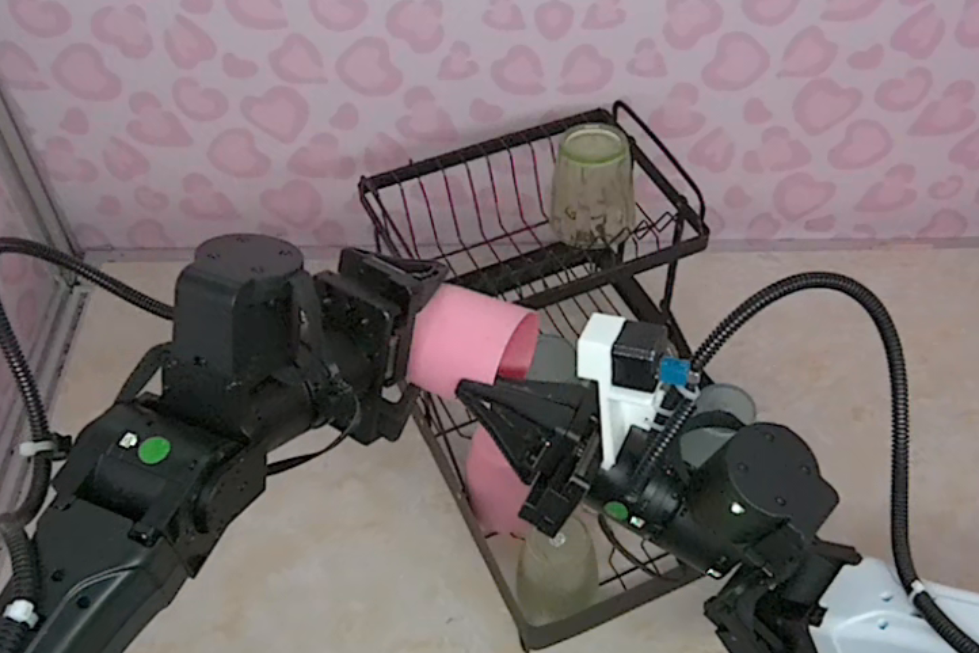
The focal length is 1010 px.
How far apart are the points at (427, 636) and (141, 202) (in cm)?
63.2
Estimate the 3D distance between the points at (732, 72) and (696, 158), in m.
0.117
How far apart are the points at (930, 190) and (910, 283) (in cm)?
11.4
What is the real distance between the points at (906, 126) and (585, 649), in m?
0.683
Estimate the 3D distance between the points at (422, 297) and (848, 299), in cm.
25.8
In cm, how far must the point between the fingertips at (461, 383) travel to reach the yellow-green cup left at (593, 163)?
33.2
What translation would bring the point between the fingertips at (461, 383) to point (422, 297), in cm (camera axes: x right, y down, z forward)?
-2.4, -5.5, -2.2
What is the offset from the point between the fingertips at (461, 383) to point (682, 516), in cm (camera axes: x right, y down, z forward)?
13.7, 8.0, -3.4
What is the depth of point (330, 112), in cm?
111.4
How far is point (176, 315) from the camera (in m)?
0.518
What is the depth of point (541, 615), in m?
0.880
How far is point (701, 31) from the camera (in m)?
1.047
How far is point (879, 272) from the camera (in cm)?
121.8
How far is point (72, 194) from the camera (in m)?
1.193
